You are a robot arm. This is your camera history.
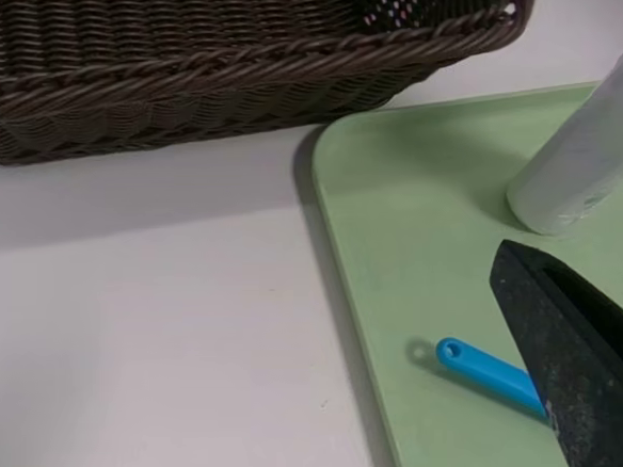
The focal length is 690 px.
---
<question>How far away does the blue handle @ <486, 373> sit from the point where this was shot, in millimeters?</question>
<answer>about 327 mm</answer>
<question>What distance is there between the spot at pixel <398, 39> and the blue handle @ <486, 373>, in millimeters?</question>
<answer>about 152 mm</answer>
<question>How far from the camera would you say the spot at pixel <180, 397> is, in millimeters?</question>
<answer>about 314 mm</answer>
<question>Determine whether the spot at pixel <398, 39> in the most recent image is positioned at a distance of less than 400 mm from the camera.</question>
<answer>yes</answer>
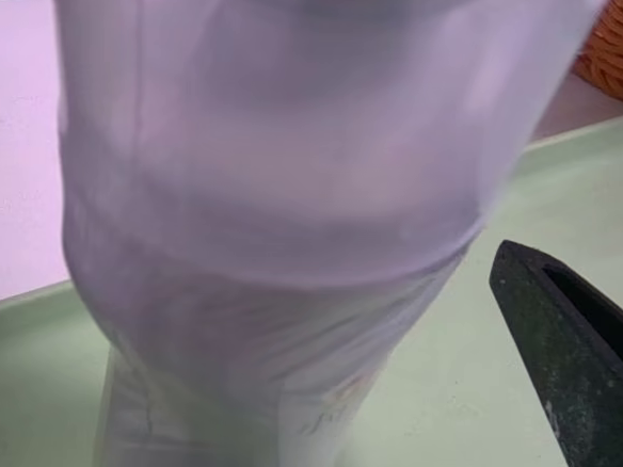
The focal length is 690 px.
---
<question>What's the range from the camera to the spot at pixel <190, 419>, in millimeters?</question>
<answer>about 75 mm</answer>
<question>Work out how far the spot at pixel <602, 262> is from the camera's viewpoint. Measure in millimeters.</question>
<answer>about 226 mm</answer>
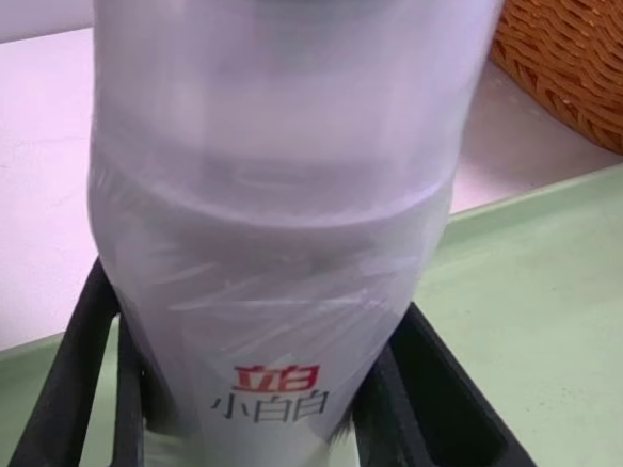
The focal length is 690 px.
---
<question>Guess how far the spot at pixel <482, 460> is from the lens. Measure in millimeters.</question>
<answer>about 108 mm</answer>
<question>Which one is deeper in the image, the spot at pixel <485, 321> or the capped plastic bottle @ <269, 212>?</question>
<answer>the spot at pixel <485, 321></answer>
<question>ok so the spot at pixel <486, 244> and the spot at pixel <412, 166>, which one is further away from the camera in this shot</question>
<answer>the spot at pixel <486, 244></answer>
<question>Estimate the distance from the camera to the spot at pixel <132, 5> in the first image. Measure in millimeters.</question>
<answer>about 404 mm</answer>
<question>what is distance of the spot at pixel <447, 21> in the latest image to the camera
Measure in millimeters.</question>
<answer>about 90 mm</answer>
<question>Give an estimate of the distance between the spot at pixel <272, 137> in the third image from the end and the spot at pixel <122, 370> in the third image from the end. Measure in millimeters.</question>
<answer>about 157 mm</answer>
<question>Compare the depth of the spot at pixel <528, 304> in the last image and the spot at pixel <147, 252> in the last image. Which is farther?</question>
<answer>the spot at pixel <528, 304> in the last image</answer>
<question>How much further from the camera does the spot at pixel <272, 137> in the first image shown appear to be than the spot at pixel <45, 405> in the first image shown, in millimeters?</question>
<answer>about 94 mm</answer>
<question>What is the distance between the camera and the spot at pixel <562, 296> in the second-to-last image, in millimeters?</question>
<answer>about 112 mm</answer>
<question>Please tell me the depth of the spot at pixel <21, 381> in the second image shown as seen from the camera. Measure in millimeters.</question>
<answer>about 162 mm</answer>
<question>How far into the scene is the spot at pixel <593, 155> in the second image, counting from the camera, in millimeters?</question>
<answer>about 260 mm</answer>
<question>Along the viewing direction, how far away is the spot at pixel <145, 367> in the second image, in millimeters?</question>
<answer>about 69 mm</answer>
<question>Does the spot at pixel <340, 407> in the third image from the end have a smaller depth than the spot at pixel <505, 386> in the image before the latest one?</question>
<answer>no</answer>
